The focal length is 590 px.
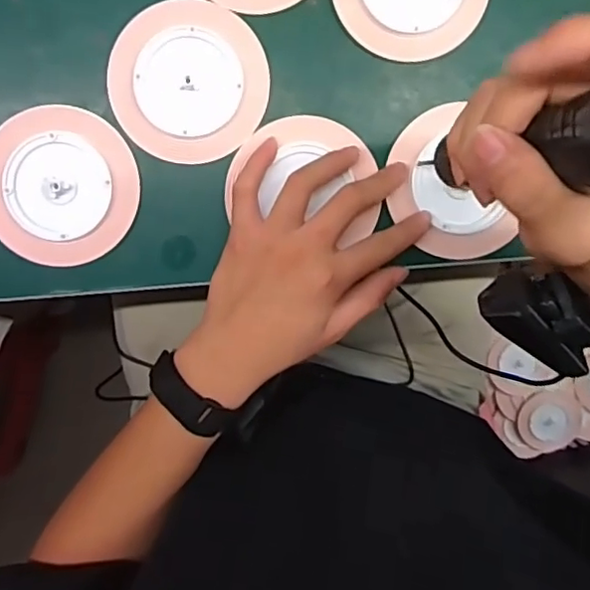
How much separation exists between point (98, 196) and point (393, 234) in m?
0.19

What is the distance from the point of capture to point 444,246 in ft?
1.31

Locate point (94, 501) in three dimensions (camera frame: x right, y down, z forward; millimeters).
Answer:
(-141, 144, 419)

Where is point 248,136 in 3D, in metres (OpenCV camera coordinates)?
(-0.031, -0.104, 0.383)

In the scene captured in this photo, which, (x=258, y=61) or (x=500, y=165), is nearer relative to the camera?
(x=500, y=165)

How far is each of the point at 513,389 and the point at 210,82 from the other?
2.605 ft

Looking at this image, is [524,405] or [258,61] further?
[524,405]

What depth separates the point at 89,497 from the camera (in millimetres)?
422

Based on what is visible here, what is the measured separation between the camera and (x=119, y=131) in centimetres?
37.3

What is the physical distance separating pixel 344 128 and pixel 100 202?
16.7cm

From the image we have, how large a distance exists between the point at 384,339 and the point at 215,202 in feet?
0.90

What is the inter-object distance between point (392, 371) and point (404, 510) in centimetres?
23.0

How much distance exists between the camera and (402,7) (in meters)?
0.37

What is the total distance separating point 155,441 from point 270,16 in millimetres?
289

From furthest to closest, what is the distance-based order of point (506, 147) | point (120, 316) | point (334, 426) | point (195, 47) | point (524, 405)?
point (524, 405) > point (120, 316) > point (334, 426) > point (195, 47) > point (506, 147)

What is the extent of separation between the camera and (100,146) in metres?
0.37

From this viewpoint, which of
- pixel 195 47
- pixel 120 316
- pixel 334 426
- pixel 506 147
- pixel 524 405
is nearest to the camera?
pixel 506 147

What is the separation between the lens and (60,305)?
1.14 meters

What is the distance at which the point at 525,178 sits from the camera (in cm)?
22.2

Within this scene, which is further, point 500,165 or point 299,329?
point 299,329

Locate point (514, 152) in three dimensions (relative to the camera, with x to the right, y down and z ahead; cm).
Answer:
(8.2, -5.4, 22.3)

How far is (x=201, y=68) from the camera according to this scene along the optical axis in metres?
0.37

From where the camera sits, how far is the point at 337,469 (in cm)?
39.3
